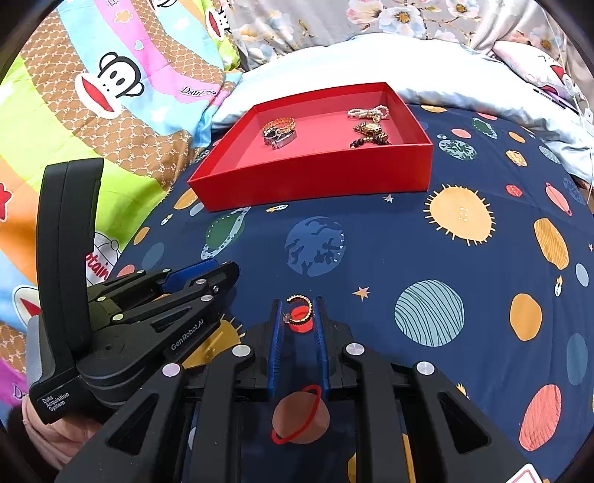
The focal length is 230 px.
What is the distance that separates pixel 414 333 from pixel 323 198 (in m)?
0.142

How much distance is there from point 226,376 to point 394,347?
10.1 cm

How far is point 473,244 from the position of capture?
5.53 inches

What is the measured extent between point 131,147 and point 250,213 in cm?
33.6

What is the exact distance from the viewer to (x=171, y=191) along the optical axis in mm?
345

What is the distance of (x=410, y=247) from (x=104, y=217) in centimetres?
39.8

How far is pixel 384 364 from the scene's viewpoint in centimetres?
6.8

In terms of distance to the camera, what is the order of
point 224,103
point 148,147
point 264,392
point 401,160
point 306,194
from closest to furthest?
point 264,392 → point 401,160 → point 306,194 → point 148,147 → point 224,103

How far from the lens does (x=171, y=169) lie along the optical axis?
1.231ft

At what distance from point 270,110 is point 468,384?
0.447 m

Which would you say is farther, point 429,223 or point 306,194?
point 306,194

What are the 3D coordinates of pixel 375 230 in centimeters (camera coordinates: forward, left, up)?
(17.6, -6.1, 1.6)

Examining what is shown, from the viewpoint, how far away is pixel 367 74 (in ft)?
1.195

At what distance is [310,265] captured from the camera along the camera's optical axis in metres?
0.175

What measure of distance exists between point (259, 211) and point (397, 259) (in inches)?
5.44

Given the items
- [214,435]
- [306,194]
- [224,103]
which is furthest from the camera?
[224,103]

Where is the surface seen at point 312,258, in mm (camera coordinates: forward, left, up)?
(178, -11, -6)

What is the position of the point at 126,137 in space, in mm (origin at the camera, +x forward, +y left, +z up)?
(324, 346, 226)

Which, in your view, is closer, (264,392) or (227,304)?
(264,392)

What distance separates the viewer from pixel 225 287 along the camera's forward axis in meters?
0.159

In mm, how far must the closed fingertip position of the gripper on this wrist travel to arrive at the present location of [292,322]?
25

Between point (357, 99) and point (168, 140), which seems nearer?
point (357, 99)

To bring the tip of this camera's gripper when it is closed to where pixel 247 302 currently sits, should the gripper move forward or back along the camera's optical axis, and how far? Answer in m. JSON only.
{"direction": "forward", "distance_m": 0.041}

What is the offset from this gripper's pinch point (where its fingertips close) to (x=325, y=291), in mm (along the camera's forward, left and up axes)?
(30, -18, 7)

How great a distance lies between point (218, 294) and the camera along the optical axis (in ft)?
0.493

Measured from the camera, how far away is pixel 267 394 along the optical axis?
0.065 meters

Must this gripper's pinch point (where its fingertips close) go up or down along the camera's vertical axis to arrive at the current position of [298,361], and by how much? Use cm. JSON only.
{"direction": "down", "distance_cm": 3.4}
